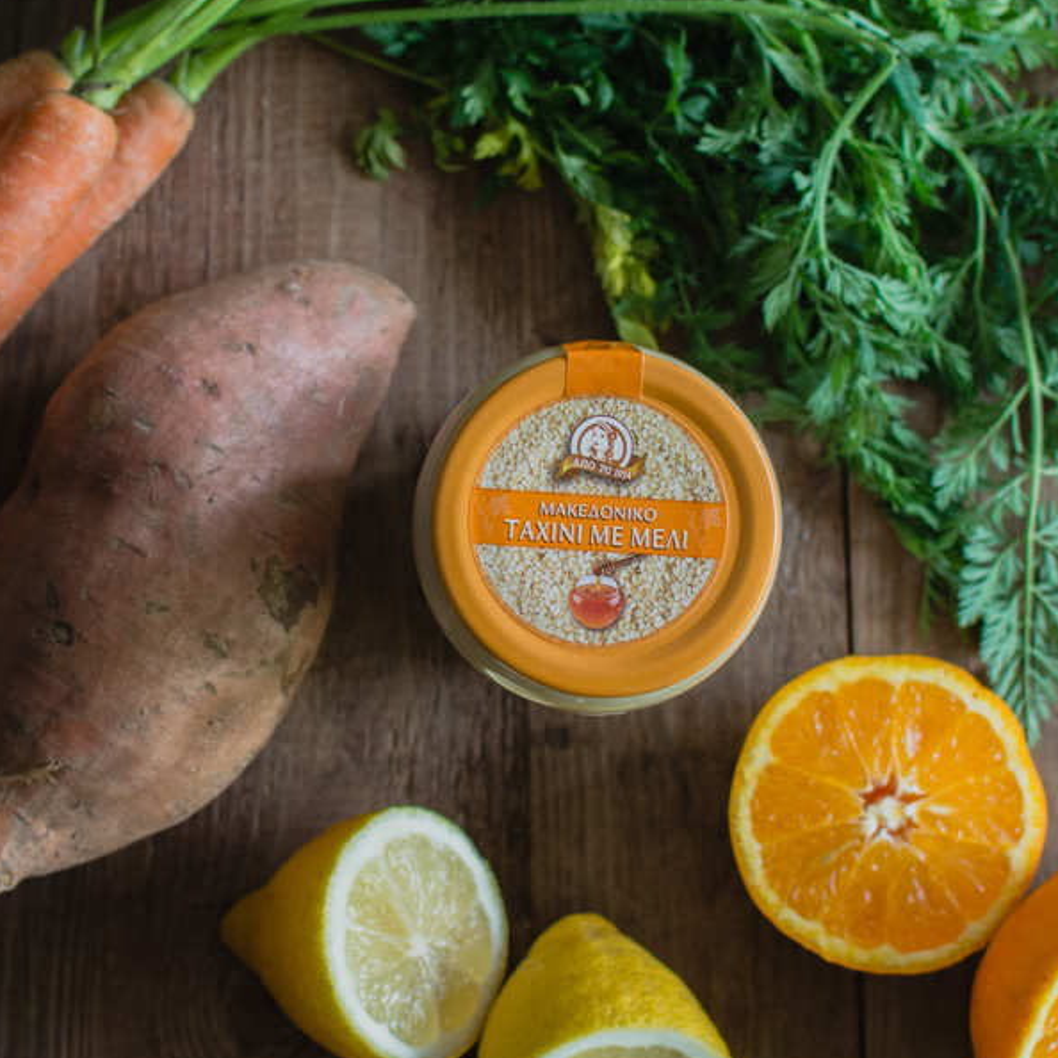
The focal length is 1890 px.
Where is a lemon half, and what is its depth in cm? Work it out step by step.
Position in the image: (380, 939)
Edges: (236, 903), (504, 968)
Size in pixels = √((504 - 236)² + (968 - 903)²) = 276 px
True size ≈ 6.1 cm
Depth = focal length × true size / size in pixels = 1890 × 6.1 / 276 = 41.8 cm
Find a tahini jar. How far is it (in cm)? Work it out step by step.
Position in the image: (597, 526)
Edges: (551, 702), (645, 351)
Size in pixels = √((645 - 551)² + (702 - 351)²) = 363 px
True size ≈ 7.7 cm
Depth = focal length × true size / size in pixels = 1890 × 7.7 / 363 = 40.1 cm
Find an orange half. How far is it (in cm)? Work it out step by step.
Position in the image: (886, 813)
Edges: (832, 663), (944, 968)
Size in pixels = √((944 - 832)² + (968 - 663)²) = 325 px
True size ≈ 7.3 cm
Depth = focal length × true size / size in pixels = 1890 × 7.3 / 325 = 42.5 cm
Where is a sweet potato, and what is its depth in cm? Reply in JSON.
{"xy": [152, 572], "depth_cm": 40.7}
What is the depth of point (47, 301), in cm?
45.7
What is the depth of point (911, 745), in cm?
42.5
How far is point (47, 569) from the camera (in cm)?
41.0
